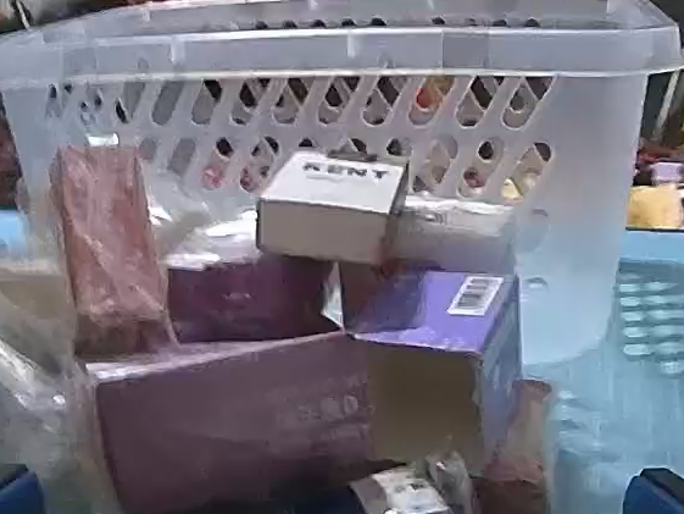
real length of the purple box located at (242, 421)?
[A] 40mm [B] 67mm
B
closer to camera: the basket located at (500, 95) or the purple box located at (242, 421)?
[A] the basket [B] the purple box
B
